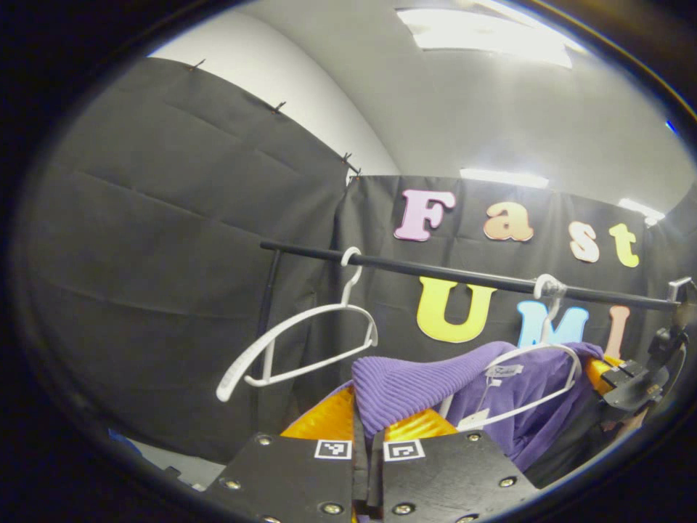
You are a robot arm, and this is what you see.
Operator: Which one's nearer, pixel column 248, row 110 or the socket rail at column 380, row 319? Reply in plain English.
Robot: I can't tell, because I don't see any socket rail.
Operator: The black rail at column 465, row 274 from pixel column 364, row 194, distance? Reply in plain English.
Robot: 119 centimeters or so.
